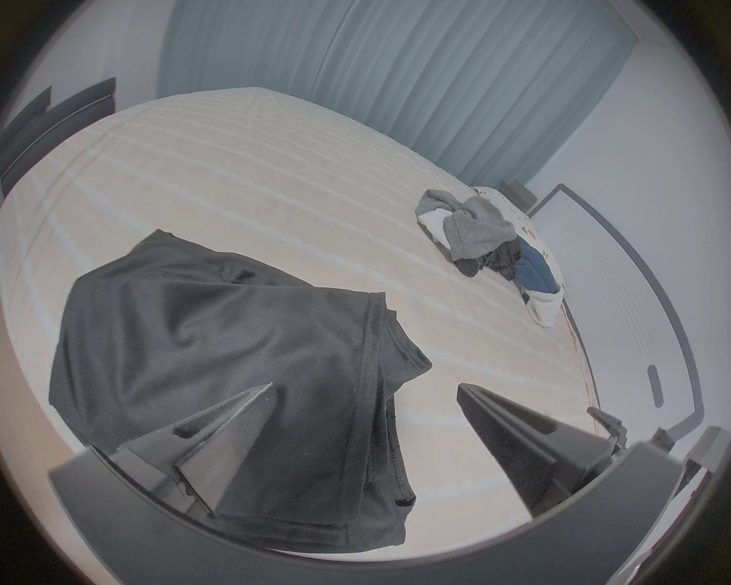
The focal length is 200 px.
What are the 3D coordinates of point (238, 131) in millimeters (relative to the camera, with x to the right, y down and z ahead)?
(-291, -373, 324)

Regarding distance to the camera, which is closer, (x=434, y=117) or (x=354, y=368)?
(x=354, y=368)

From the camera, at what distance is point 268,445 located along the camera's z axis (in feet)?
0.333

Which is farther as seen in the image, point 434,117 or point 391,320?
point 434,117

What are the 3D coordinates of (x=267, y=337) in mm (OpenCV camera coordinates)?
(-74, 34, 138)

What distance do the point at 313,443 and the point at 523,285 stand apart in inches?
23.88

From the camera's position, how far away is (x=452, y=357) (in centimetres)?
23.5

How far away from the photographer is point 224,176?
23.2 cm

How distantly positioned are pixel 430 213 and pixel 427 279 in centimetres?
16.5

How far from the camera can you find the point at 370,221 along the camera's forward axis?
31.6 cm

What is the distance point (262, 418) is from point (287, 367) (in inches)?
2.22

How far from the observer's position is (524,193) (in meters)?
1.118

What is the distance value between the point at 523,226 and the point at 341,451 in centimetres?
97.5

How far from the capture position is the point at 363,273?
243mm

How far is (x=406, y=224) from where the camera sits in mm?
364

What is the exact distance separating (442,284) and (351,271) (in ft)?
0.530

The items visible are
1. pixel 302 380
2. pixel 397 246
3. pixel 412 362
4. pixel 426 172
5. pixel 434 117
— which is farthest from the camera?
pixel 434 117

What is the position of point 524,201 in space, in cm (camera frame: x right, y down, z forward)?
(113.6, -65.5, 108.2)

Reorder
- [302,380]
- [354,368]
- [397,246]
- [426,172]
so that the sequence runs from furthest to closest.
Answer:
[426,172] → [397,246] → [354,368] → [302,380]

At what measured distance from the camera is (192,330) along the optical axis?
0.113 m

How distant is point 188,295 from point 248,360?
0.074 meters

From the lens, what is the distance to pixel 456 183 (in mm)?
925

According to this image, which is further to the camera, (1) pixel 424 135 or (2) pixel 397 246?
(1) pixel 424 135
